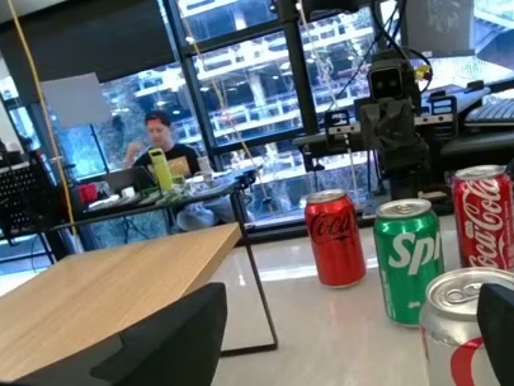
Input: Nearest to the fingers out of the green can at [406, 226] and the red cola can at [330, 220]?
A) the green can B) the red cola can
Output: A
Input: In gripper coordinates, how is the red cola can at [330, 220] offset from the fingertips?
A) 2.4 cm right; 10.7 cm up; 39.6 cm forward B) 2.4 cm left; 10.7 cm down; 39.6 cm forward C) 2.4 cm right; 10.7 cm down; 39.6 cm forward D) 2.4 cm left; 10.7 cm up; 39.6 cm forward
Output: C
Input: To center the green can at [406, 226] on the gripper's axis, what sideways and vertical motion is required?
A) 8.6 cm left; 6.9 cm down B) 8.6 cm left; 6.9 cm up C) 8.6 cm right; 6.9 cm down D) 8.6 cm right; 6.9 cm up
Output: C
